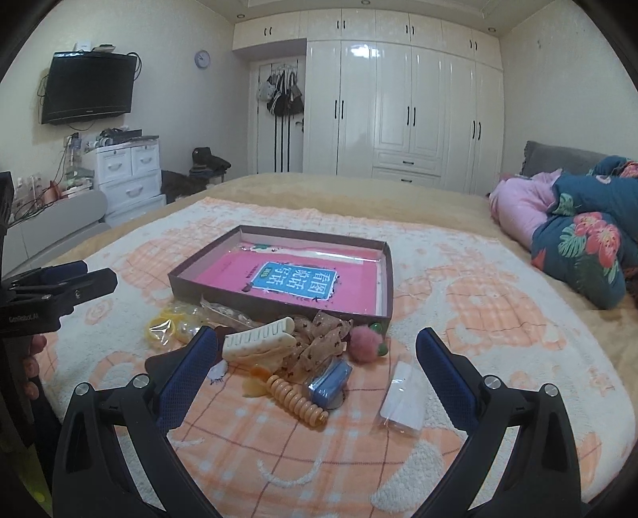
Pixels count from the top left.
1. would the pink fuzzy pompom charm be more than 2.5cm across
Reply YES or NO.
YES.
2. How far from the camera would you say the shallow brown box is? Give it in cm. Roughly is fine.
46cm.
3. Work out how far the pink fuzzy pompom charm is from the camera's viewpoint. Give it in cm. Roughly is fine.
23cm.
